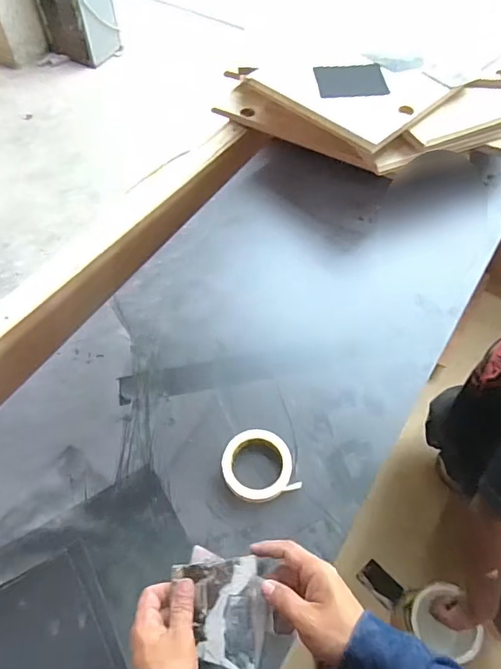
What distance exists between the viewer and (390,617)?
49.11 inches

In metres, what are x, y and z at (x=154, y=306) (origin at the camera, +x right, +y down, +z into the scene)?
(-0.166, -0.049, 0.833)

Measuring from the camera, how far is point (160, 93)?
7.911 feet

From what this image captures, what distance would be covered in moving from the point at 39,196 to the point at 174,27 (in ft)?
3.904

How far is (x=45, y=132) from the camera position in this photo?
1.945 meters

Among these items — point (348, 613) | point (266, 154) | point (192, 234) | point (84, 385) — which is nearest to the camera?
point (348, 613)

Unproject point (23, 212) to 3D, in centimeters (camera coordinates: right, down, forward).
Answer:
(-94.1, -50.5, 199.4)

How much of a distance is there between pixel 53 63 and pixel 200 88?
29.47 inches

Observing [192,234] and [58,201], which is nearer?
[192,234]

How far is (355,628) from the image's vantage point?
1.531 feet

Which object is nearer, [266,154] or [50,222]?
[266,154]

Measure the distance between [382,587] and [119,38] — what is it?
2.667 metres

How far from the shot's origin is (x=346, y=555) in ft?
4.515

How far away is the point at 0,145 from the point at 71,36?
26.07 inches

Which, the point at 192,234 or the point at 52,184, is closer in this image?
the point at 192,234

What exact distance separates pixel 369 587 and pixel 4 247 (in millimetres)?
1770

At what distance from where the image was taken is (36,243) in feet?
6.376

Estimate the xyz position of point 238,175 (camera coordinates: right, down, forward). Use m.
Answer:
(-0.026, -0.340, 1.027)

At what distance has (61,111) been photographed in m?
2.222

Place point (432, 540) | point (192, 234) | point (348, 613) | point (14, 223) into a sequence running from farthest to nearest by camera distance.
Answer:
point (14, 223)
point (432, 540)
point (192, 234)
point (348, 613)

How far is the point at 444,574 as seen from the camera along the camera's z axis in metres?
1.218

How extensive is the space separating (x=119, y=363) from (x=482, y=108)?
860 millimetres

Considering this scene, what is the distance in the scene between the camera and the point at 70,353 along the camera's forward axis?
0.794m
